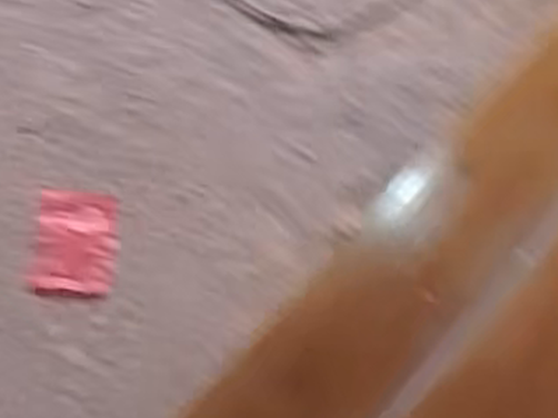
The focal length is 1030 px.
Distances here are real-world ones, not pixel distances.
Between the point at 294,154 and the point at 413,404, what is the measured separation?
123.1 centimetres

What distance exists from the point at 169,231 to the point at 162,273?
8.1 centimetres

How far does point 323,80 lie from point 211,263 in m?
0.440

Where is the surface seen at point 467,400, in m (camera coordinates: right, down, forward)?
(0.117, 0.118, 0.637)

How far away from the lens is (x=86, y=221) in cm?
171.8

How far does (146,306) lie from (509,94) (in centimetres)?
102.0

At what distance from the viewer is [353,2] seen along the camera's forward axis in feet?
6.540

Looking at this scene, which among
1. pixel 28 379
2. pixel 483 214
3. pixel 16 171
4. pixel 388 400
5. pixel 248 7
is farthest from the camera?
pixel 248 7

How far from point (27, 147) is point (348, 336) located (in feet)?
4.168

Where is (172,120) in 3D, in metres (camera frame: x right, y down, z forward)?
(-0.192, -0.159, 1.857)

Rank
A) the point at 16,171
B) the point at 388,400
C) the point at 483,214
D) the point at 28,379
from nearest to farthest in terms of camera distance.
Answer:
the point at 388,400, the point at 483,214, the point at 28,379, the point at 16,171

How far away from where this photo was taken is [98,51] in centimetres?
190.9

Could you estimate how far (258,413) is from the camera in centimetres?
61.6

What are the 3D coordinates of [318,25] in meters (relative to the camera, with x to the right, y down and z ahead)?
(0.075, -0.350, 1.967)

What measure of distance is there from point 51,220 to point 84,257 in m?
0.094

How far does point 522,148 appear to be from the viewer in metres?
0.730

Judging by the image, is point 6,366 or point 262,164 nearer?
point 6,366

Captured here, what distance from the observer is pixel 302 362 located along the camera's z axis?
25.02 inches

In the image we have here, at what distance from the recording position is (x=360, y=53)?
195.2cm

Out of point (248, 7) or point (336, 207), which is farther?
point (248, 7)

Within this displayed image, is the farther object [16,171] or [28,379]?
[16,171]

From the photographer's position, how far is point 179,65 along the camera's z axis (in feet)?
6.265

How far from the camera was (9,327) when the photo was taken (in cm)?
163.5
